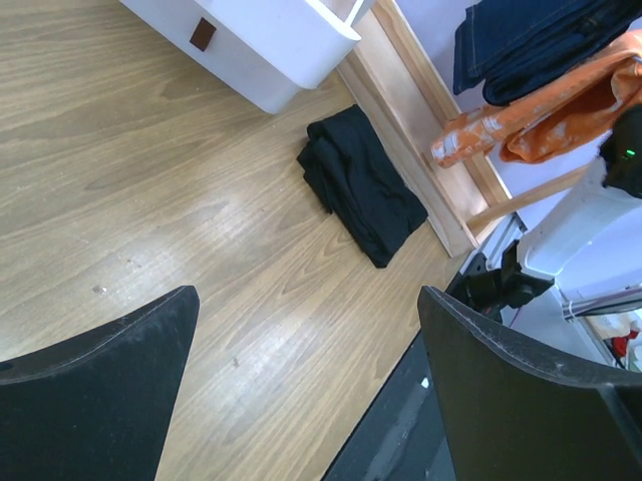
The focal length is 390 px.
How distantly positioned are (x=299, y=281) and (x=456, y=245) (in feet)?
1.101

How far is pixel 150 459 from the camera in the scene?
110 mm

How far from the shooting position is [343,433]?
1.540ft

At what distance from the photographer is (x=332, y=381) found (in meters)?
0.484

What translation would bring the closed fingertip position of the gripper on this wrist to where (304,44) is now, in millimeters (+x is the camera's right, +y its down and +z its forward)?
(-11, -204, 210)

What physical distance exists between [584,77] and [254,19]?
1.380ft

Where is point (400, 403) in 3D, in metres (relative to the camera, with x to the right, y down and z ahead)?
(0.106, 0.217, 0.537)

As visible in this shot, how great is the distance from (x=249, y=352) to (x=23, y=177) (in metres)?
0.277

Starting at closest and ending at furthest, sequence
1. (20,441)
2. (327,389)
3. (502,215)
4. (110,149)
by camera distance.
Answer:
(20,441) < (110,149) < (327,389) < (502,215)

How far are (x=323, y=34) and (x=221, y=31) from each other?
0.648ft

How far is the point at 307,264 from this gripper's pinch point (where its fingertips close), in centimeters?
37.3

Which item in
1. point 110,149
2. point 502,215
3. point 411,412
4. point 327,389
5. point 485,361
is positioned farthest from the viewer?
point 502,215

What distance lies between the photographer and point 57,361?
0.258 ft

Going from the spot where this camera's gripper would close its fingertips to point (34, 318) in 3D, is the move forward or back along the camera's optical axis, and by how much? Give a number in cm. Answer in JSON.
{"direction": "forward", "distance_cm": 18.1}

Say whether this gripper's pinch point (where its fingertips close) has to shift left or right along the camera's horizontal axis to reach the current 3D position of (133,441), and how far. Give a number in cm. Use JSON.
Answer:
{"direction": "left", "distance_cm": 4.2}

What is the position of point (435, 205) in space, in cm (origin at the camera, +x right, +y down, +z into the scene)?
(19.8, -6.9, 69.2)

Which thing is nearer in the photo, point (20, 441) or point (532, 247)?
point (20, 441)

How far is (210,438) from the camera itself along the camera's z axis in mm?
381

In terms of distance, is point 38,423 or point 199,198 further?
point 199,198

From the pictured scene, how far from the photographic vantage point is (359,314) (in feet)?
1.791

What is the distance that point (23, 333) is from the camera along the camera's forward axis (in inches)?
12.71

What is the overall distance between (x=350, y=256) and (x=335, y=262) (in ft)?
0.101

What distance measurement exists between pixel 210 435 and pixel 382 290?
31.1 centimetres

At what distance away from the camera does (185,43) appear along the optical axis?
0.504 m

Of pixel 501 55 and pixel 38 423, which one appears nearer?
pixel 38 423

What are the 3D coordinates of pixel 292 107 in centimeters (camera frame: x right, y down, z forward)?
(-4.8, -21.2, 60.4)

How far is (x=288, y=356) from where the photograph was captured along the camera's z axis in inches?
18.08
